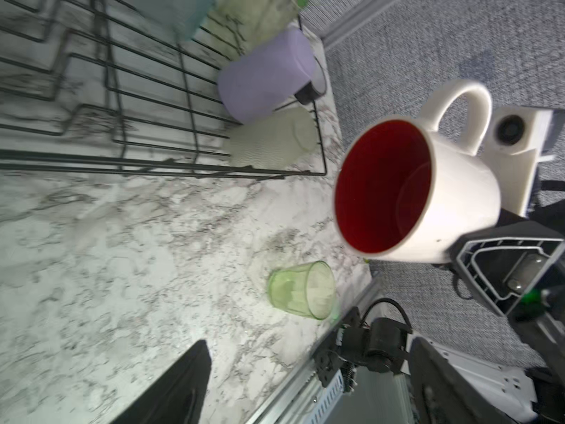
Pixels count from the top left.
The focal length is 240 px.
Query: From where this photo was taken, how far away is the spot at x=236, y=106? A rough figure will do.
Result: 35 centimeters.
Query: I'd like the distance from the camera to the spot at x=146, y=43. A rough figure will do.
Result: 31 centimeters.
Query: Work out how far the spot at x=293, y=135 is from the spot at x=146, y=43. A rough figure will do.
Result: 21 centimeters.
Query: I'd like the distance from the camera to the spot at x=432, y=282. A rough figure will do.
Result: 66 centimeters.
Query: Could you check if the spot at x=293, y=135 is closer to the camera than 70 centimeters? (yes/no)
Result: Yes.
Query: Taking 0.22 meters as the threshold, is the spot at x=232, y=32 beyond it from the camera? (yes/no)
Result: Yes.
